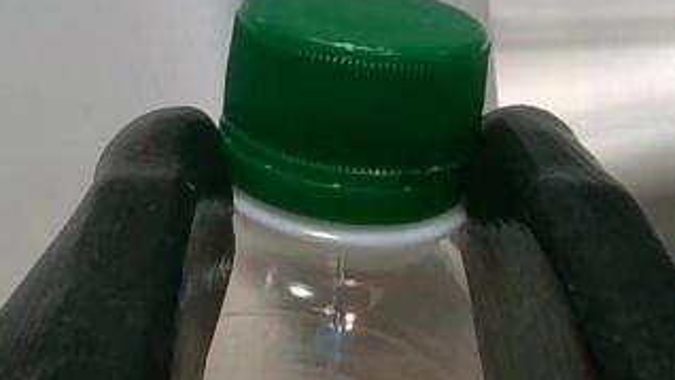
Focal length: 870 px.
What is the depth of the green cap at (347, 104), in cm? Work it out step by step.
True size: about 2.7 cm
Opposite edges: (225, 90), (480, 120)
Size in the image = sqrt((480 - 225)^2 + (120 - 90)^2) = 257 px
Distance = focal length * true size / size in the image = 870 * 2.7 / 257 = 9.1 cm
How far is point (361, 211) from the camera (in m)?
0.088
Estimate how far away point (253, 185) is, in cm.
9.1
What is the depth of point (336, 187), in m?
0.087
